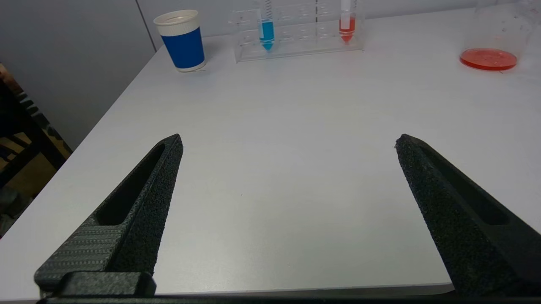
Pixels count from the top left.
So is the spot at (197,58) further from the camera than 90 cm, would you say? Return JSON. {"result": false}
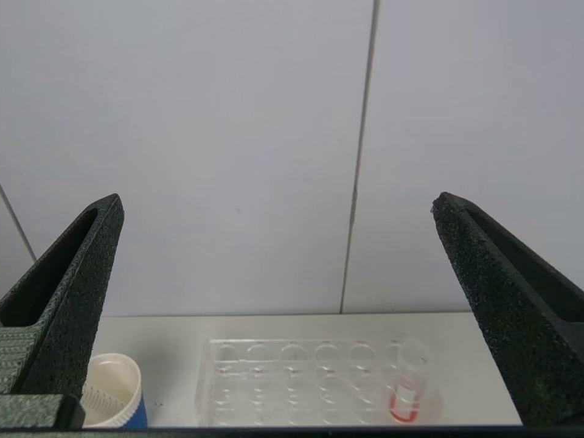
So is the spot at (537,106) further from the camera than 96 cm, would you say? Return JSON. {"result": false}
